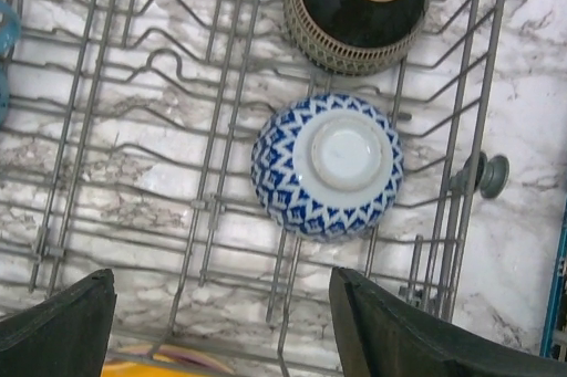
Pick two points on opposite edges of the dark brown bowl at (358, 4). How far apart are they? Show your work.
Physical size ≈ 10.2 cm
Edges: (284, 15), (424, 15)
Apparent size = 424 − 284 = 140 px
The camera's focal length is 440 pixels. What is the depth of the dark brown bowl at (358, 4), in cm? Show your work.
Depth = focal length × physical size ÷ apparent size = 440 × 10.2 ÷ 140 = 32.1 cm
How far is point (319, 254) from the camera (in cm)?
35.3
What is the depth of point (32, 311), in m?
0.107
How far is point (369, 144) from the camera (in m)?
0.286
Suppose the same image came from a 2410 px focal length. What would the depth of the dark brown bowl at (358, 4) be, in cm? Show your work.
Depth = focal length × physical size ÷ apparent size = 2410 × 10.2 ÷ 140 = 175.6 cm
